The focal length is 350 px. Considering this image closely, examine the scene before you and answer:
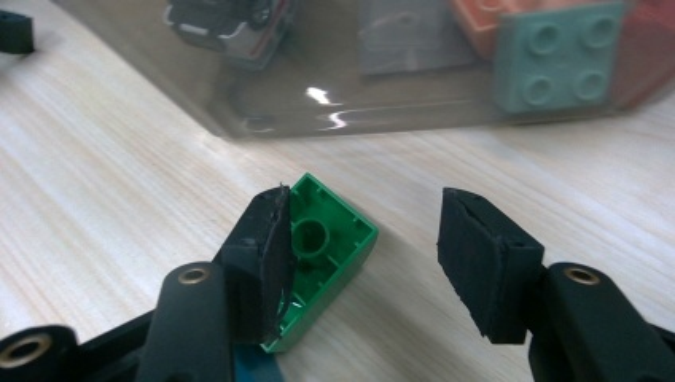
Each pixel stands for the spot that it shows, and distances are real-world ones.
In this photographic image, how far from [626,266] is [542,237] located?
0.026m

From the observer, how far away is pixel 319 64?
0.167 m

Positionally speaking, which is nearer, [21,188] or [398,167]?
[398,167]

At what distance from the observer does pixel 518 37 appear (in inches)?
4.38

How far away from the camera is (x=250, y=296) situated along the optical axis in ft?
0.222

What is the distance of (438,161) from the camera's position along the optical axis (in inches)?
5.43

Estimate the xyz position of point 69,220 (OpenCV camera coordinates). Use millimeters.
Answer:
(-122, 13, 156)

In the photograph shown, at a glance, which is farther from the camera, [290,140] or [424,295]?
[290,140]

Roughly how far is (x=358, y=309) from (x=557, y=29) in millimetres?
111

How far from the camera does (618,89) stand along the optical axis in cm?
12.0

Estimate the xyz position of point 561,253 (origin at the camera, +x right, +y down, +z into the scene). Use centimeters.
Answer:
(7.6, 2.1, 11.7)

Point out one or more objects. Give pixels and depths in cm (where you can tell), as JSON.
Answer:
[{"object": "clear plastic bin", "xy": [319, 72]}, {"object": "green brick", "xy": [330, 239], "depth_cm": 9.2}]

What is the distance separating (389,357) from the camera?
0.370 feet

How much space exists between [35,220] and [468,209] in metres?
0.187

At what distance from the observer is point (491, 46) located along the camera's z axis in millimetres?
132

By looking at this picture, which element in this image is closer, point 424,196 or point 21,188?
point 424,196

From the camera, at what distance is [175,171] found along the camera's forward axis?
157 mm
